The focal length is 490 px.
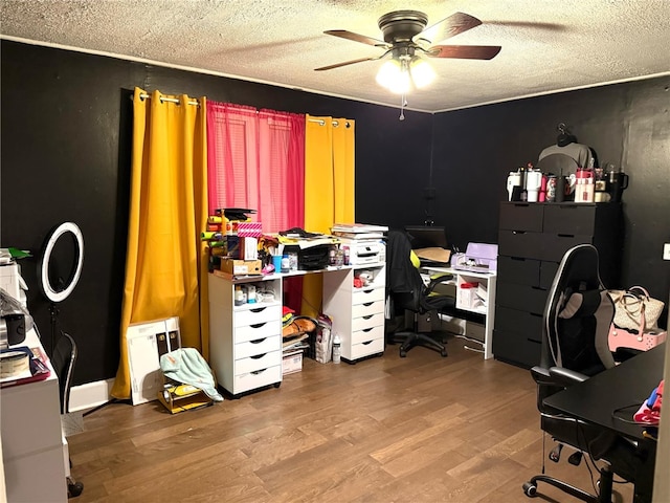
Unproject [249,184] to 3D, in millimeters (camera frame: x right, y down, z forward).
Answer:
(-659, -513, 3768)

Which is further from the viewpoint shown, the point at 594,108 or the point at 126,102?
the point at 594,108

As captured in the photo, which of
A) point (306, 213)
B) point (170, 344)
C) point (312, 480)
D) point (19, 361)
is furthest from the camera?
point (306, 213)

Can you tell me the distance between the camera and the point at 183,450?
2.66 meters

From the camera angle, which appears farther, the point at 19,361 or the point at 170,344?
the point at 170,344

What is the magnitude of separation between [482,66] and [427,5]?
3.79 feet

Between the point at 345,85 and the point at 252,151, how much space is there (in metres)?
0.93

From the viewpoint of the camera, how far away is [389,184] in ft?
15.8

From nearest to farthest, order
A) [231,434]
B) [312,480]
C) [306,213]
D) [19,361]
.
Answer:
[19,361] < [312,480] < [231,434] < [306,213]

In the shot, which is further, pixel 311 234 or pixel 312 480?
pixel 311 234

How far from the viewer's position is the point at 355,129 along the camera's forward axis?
4.45 metres

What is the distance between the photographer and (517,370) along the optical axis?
3932 millimetres

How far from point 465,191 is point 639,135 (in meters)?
1.58

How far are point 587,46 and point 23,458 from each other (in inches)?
133

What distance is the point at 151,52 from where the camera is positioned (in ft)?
10.1

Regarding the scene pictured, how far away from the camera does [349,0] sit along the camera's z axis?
2.20 metres

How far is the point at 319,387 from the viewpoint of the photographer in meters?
3.54

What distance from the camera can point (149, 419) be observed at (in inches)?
119

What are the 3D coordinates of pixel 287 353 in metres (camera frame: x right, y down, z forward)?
(-0.37, 0.79, 3.76)

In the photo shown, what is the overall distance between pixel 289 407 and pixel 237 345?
536 millimetres

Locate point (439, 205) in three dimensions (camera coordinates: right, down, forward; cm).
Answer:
(110, -48, 513)

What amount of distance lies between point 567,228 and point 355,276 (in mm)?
1661

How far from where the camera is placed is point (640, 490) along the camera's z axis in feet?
5.05
